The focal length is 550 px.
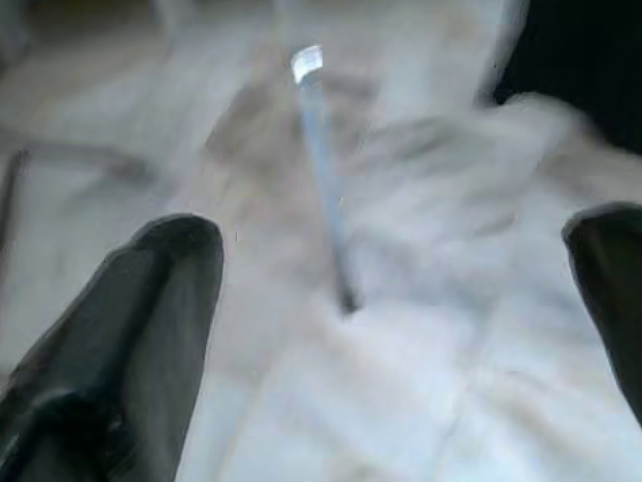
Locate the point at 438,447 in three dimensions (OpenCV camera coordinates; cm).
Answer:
(16.2, 28.5, 73.7)

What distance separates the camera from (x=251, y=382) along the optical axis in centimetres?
81.5

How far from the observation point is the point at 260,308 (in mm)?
890

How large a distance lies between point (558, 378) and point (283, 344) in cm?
41.4

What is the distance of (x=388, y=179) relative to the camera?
1049mm

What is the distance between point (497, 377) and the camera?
2.596 ft

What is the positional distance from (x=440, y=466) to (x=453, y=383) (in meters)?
0.122

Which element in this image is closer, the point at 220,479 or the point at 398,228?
the point at 220,479

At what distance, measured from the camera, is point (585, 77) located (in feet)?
2.786

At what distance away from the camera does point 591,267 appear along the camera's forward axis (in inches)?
3.72

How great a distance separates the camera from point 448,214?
0.980 m

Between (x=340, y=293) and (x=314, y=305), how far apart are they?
47 millimetres

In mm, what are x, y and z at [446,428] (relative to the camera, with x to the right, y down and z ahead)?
(177, 263, 753)

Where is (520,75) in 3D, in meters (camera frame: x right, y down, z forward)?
(0.327, -0.272, 0.886)

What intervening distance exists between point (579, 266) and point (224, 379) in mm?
776

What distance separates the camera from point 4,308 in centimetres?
91.4

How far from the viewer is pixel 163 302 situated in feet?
0.223

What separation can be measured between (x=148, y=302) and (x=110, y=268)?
12mm

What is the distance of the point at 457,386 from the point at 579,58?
535 mm
